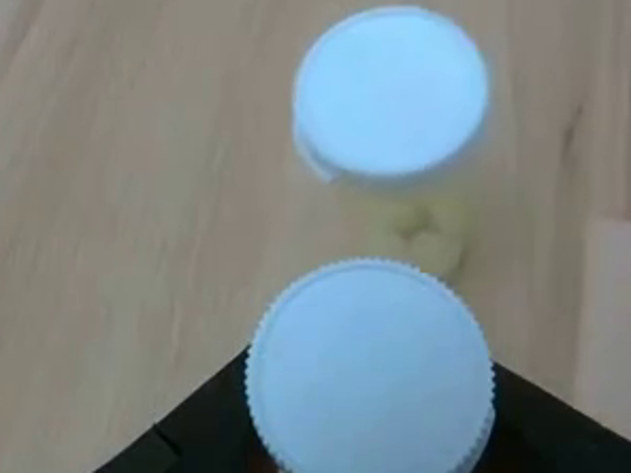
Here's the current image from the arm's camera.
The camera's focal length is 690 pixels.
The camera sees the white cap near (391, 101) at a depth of ninety-two millimetres.
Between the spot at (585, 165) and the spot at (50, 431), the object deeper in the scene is the spot at (585, 165).
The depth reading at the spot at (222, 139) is one hundred sixty-five millimetres.
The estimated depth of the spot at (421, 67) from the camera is ninety-three millimetres.
